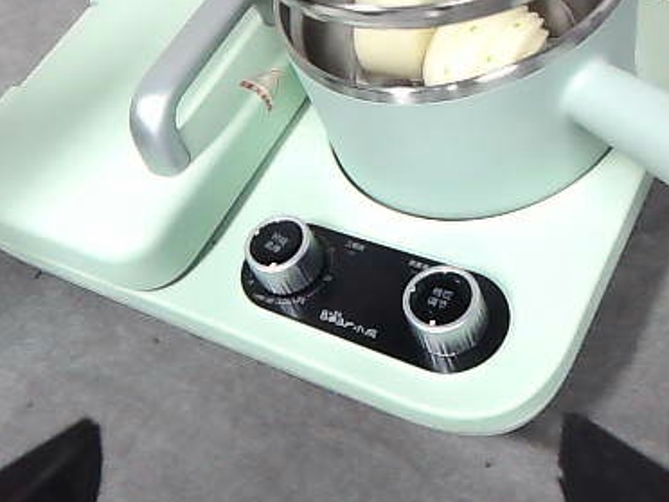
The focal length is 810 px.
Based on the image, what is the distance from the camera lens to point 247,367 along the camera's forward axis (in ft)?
1.42

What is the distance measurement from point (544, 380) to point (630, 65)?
14.3cm

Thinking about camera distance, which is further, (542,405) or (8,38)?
(8,38)

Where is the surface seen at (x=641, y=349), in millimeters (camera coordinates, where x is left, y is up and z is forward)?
(-141, -46, 376)

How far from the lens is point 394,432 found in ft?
1.27

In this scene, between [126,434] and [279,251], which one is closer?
[279,251]

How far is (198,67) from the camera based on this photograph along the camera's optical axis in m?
0.39

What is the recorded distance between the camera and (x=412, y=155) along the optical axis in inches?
13.73

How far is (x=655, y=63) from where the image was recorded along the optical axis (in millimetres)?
396

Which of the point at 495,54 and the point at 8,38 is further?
the point at 8,38

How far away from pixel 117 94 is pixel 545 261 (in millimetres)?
250

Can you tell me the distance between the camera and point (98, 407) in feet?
1.46

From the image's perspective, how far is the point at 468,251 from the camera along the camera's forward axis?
1.204 feet

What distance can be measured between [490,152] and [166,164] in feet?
0.52

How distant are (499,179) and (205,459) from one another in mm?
200

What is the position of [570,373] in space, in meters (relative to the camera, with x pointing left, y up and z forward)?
(-0.110, -0.057, 0.379)

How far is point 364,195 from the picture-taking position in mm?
402
